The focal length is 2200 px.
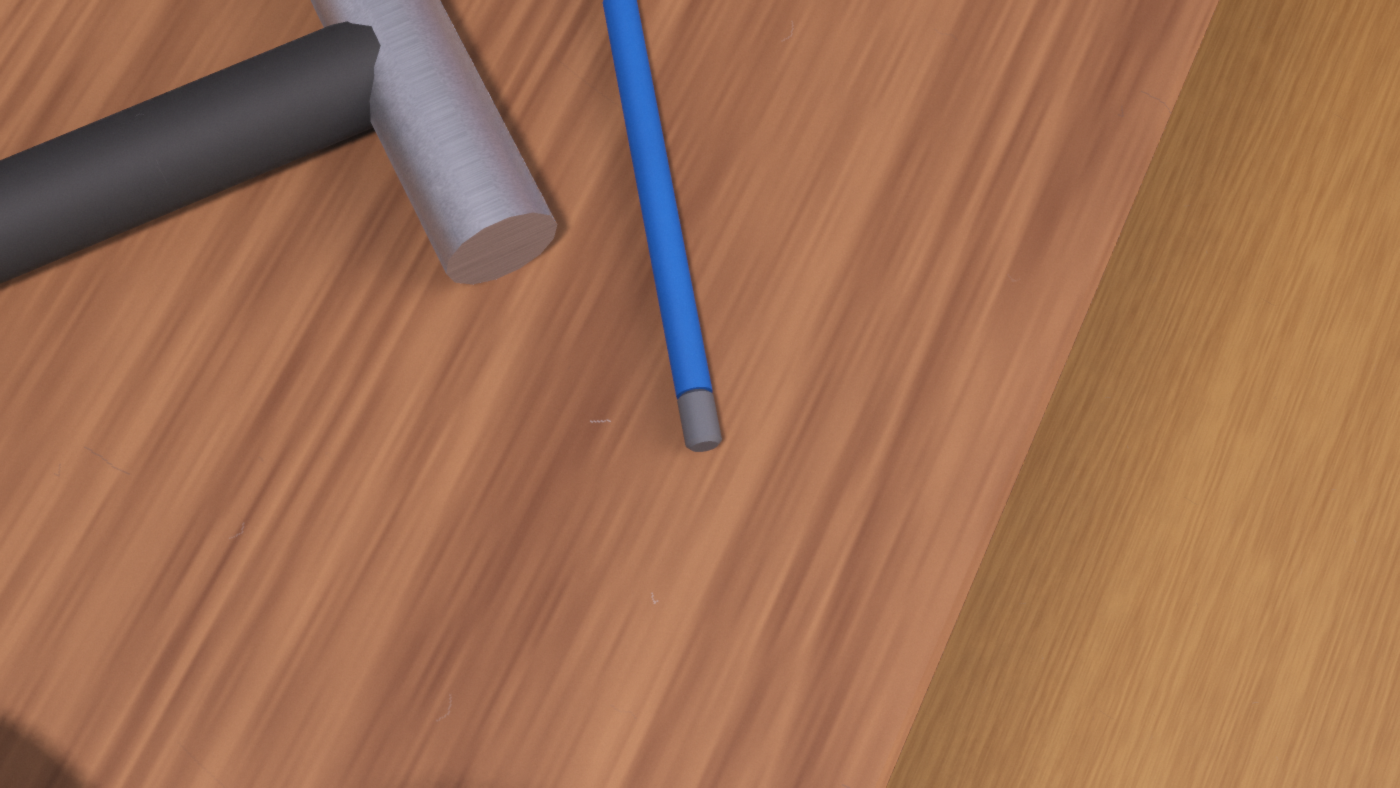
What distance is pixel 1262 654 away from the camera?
4.596 ft

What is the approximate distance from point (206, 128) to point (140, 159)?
0.052 feet

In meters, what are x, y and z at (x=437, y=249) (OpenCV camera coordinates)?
(-0.058, -0.032, 0.485)

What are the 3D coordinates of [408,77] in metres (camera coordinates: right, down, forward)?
(-0.065, -0.070, 0.488)

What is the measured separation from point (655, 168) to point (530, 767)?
5.44 inches

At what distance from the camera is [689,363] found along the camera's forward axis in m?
0.48

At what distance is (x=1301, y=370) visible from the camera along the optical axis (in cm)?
147.5

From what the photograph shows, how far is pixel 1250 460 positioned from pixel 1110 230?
987 millimetres

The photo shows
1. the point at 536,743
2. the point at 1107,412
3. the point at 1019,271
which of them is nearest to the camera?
the point at 536,743

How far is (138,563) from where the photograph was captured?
47.3cm

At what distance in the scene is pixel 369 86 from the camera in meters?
0.49

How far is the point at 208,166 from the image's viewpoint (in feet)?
1.60

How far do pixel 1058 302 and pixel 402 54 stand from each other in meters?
0.16

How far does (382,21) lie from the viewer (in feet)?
1.62

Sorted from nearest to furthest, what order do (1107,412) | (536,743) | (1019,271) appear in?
(536,743), (1019,271), (1107,412)

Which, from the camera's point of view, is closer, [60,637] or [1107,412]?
[60,637]

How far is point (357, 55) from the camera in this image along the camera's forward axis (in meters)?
0.49

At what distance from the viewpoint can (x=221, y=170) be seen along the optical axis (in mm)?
490

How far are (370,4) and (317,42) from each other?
0.01 m

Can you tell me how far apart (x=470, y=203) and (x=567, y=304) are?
0.04 meters

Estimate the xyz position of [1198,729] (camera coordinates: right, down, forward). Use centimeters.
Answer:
(31.3, 21.0, 138.2)
